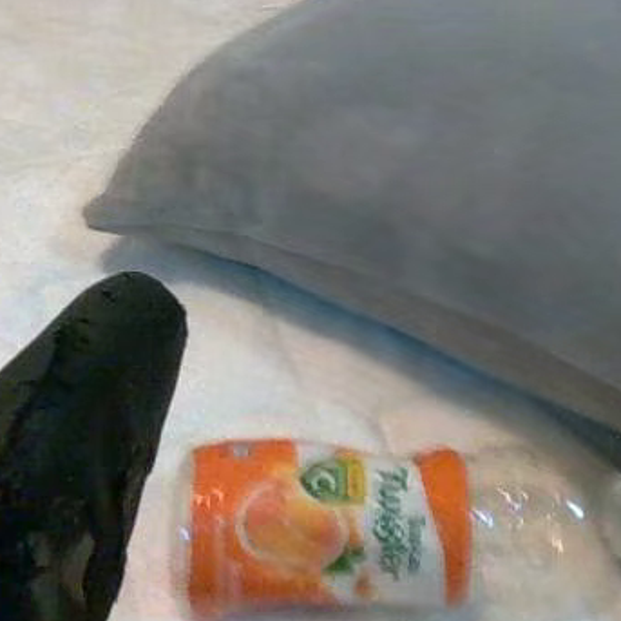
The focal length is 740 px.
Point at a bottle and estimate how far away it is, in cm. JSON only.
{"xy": [500, 535], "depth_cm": 28.3}
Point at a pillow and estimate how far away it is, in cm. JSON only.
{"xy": [493, 160], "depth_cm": 28.1}
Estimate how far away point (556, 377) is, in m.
0.283
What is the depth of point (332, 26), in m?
0.349
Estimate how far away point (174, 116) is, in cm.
35.6
